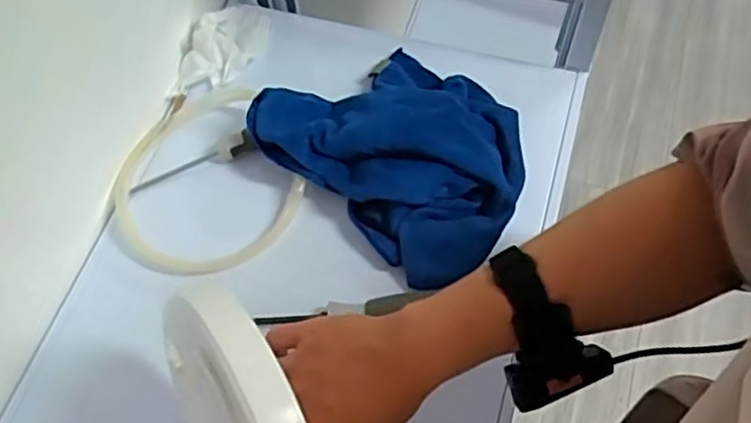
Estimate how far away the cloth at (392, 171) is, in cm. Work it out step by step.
Edge pixels: (262, 90), (466, 275)
Physical size: about 25.5 cm
Size in the image = sqrt((466 - 262)^2 + (275 - 90)^2) = 275 px
Focal length: about 670 px
Distance = focal length * physical size / size in the image = 670 * 25.5 / 275 = 62.1 cm
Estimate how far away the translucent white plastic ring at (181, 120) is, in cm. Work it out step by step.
Edge pixels: (143, 262), (300, 176)
Physical size: about 17.0 cm
Size in the image = sqrt((300 - 143)^2 + (262 - 176)^2) = 179 px
Distance = focal length * physical size / size in the image = 670 * 17.0 / 179 = 63.6 cm
